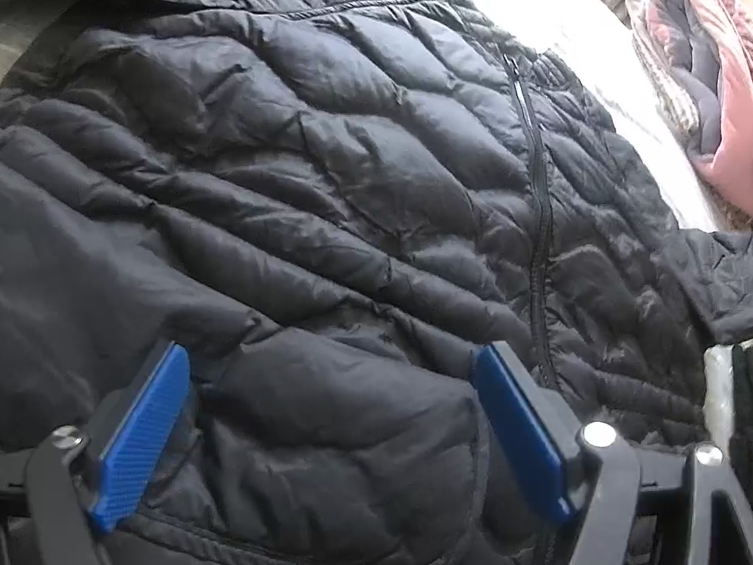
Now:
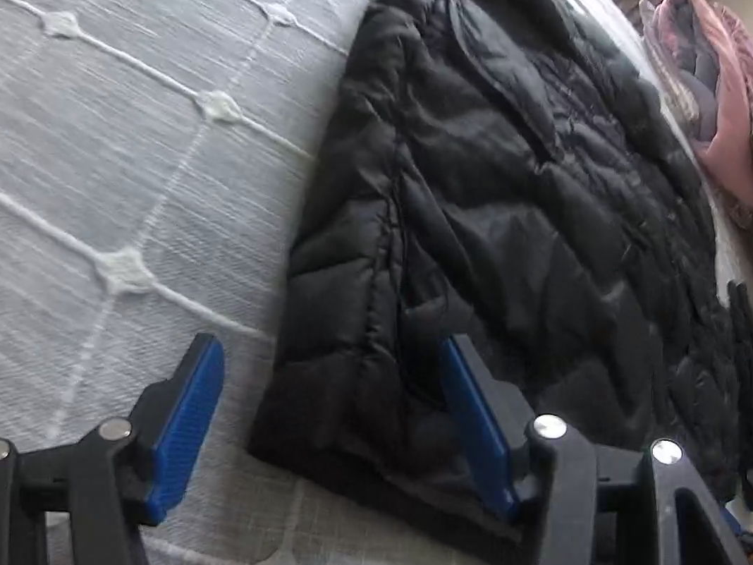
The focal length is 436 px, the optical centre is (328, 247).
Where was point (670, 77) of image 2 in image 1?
[662, 76]
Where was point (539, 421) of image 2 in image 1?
on the gripper
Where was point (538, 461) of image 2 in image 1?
on the gripper
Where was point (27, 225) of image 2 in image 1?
out of view
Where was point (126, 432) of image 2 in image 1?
on the gripper
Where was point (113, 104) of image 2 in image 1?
out of view
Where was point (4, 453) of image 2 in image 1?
on the gripper
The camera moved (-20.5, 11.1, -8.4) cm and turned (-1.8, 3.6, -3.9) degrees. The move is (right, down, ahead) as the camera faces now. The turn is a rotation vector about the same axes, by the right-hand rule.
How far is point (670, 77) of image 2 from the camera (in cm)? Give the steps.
Match in image 1: (662, 76)
Lens distortion: too large to triangulate
Estimated depth ≈ 90.3 cm
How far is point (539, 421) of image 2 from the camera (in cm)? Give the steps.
Match in image 1: it moves with the camera, so can't triangulate
Estimated depth ≈ 7.3 cm
